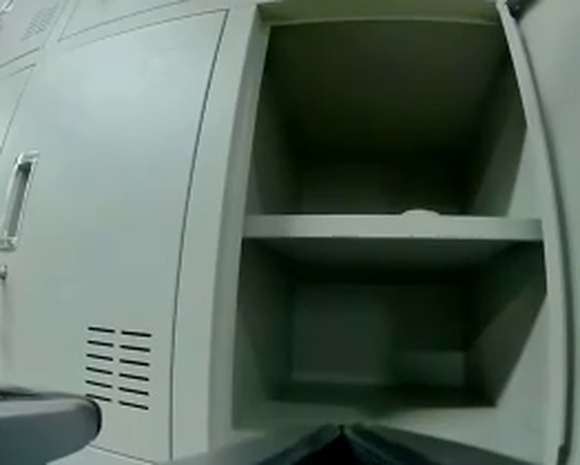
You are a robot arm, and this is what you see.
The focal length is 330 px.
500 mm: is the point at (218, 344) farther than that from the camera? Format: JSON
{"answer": false}
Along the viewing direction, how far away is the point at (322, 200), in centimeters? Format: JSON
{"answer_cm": 67.4}
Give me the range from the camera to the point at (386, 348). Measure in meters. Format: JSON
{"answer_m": 0.577}
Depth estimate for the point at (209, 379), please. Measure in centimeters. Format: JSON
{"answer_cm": 22.4}
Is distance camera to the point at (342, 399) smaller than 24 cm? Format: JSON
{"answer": false}
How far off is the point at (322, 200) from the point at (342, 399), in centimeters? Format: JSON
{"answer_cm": 38.3}
